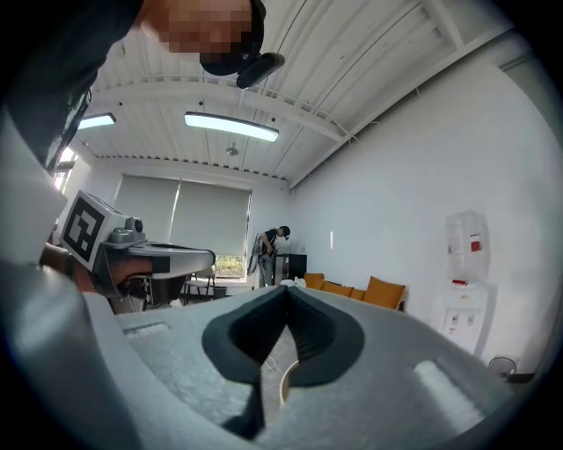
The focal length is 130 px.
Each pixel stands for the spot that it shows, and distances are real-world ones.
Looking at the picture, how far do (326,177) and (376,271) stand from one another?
6.021 ft

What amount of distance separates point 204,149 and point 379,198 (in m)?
3.239

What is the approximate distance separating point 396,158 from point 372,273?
1.416m

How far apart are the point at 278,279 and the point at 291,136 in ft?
8.706

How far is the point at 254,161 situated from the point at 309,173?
4.259 ft

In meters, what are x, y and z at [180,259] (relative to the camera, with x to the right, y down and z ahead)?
(-0.120, 0.043, 0.128)

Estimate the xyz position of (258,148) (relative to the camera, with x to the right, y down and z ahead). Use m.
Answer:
(-0.516, -1.479, 2.417)

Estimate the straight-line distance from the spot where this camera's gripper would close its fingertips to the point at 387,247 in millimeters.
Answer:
1664

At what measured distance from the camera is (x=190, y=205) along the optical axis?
9.335 feet

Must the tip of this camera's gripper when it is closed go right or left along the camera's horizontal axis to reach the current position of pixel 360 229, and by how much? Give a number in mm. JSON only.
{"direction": "right", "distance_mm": 1042}

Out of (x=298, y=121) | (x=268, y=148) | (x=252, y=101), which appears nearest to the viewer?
(x=252, y=101)

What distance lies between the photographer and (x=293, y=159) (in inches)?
107.40

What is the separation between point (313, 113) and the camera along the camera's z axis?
5.256 ft

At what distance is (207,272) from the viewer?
2.443 metres

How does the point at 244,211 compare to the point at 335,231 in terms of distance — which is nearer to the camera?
the point at 335,231

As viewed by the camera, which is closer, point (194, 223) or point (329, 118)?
point (329, 118)

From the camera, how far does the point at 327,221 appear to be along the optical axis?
90.14 inches

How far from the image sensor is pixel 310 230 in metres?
2.720

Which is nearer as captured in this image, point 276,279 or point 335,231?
point 335,231

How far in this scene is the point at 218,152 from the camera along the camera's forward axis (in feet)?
8.080

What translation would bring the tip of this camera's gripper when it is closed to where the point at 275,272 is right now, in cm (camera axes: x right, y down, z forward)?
(-15.1, 91.1, 233.3)

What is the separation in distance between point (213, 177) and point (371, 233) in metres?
3.544

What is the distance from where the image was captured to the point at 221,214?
310.7 cm

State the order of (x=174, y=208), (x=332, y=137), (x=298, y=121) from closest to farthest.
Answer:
(x=298, y=121)
(x=332, y=137)
(x=174, y=208)

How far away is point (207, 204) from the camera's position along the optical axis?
3005 mm

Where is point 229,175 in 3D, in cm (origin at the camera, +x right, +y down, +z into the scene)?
(-136.1, -118.1, 303.9)

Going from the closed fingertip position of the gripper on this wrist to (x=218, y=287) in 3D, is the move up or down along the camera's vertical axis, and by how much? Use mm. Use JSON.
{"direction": "down", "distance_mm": 1355}
